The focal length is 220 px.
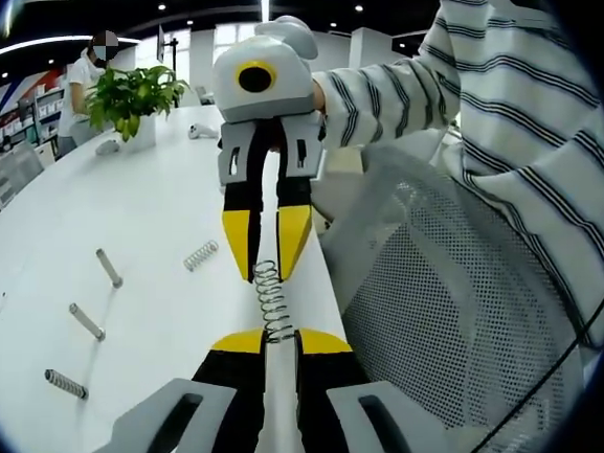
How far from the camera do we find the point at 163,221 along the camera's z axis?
0.318m

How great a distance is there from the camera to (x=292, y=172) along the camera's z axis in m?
0.149

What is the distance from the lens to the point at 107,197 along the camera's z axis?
35.6 centimetres

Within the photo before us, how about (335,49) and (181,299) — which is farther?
(335,49)

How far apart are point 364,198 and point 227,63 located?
0.739 ft

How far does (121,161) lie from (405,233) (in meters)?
0.789

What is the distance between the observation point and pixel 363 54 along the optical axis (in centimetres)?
335.6

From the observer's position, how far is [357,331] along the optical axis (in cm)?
24.5

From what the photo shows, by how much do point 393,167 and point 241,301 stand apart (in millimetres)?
240

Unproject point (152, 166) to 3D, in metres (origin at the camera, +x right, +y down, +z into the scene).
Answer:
(-0.406, -0.166, 0.490)

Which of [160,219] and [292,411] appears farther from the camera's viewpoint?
[160,219]

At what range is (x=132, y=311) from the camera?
184mm

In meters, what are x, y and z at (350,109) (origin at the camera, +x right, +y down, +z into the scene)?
(0.057, -0.132, 0.223)

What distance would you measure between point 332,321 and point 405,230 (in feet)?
0.439

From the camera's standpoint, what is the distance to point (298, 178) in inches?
5.79

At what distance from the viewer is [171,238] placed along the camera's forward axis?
291 mm

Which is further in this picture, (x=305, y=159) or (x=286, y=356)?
(x=286, y=356)
